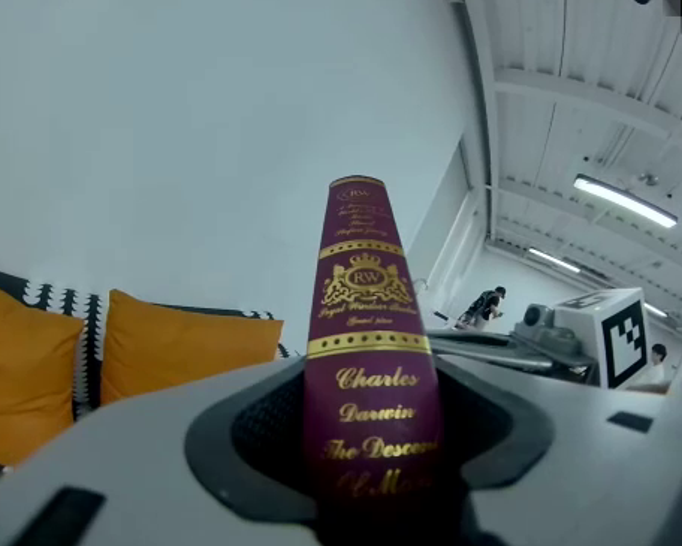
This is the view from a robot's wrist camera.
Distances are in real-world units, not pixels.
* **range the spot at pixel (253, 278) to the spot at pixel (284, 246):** 17.2 cm
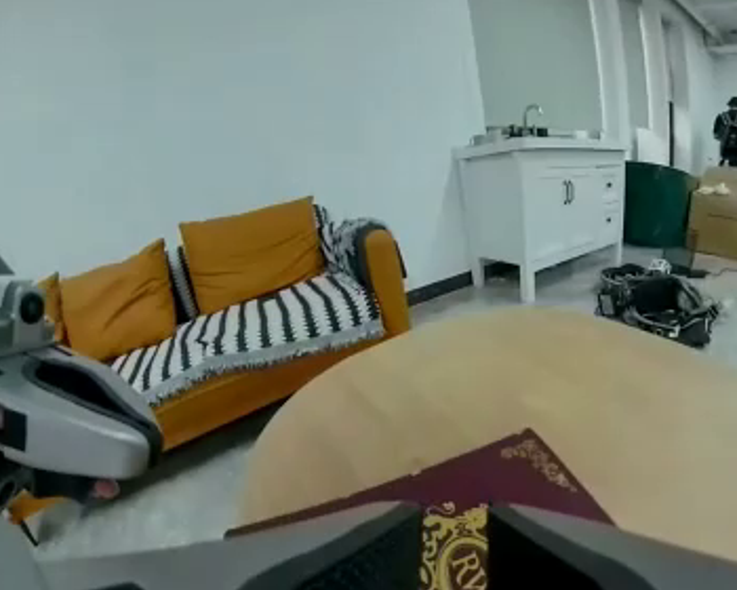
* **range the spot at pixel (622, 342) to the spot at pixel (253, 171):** 150.5 cm
